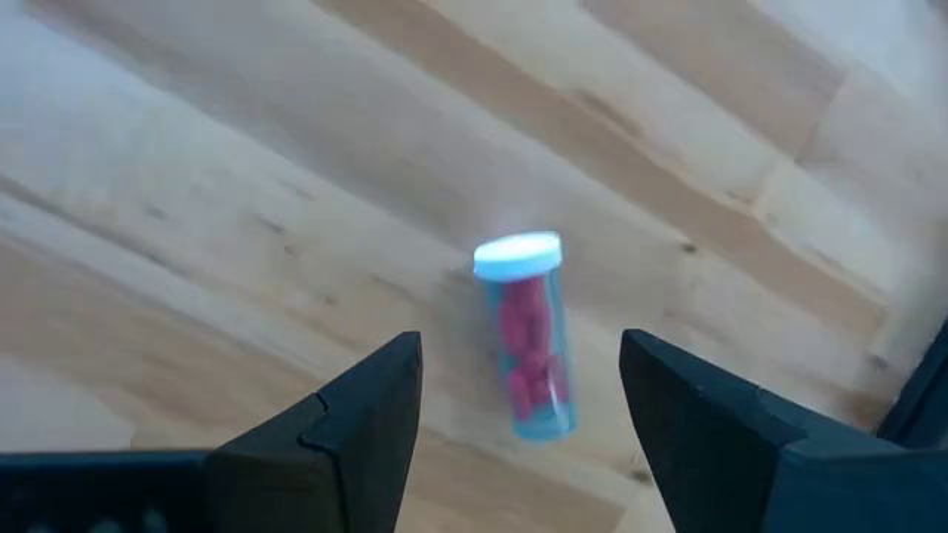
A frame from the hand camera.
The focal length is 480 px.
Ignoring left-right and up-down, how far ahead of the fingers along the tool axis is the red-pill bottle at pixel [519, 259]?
about 0.036 metres
